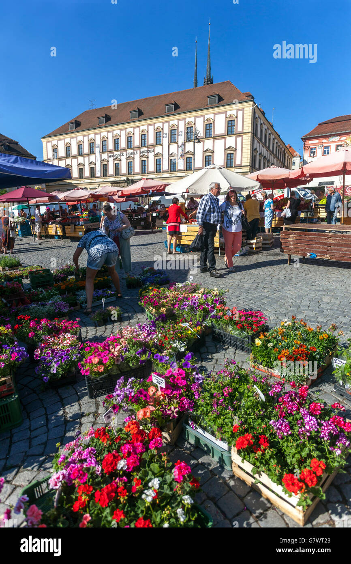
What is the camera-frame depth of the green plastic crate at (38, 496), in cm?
198.5
